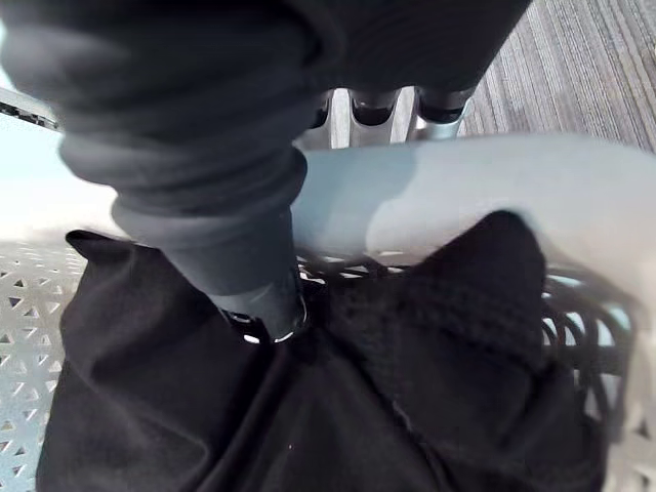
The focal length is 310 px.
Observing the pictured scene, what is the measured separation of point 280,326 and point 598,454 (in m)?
0.084

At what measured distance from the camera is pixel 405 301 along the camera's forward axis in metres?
0.073

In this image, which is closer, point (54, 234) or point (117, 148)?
point (117, 148)

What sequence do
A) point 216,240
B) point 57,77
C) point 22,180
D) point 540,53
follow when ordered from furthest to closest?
point 540,53, point 22,180, point 216,240, point 57,77

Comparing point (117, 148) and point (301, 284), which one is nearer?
point (117, 148)

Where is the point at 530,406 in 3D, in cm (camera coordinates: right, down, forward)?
(4.7, 3.3, 6.9)

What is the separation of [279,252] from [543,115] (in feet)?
2.261

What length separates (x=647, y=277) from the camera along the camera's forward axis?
6.9cm

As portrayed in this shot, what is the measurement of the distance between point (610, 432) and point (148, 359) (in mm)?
135

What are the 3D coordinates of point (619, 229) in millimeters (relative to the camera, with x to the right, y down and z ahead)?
(69, -6, 71)

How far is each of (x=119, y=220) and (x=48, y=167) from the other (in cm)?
7.8

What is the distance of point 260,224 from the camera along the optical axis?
2.56 inches

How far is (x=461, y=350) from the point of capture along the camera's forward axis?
70 mm

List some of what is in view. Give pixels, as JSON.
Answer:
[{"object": "black cloth", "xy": [359, 411]}]

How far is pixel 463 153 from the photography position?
3.19 inches

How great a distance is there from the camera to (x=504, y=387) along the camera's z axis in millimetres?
68

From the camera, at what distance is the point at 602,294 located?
0.261 feet

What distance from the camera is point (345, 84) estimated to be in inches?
2.37
